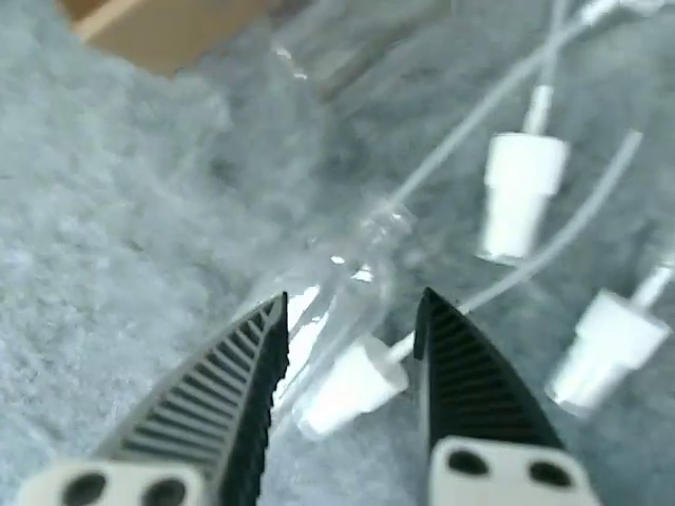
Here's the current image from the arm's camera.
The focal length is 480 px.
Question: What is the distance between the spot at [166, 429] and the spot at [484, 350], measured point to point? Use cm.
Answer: 6.7 cm

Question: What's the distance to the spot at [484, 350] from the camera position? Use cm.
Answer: 10.5 cm

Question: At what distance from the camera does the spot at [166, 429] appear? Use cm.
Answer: 8.6 cm

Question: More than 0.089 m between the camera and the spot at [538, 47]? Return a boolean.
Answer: true

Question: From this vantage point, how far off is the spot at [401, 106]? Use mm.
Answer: 163 mm

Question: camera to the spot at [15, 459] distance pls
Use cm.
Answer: 21.1 cm

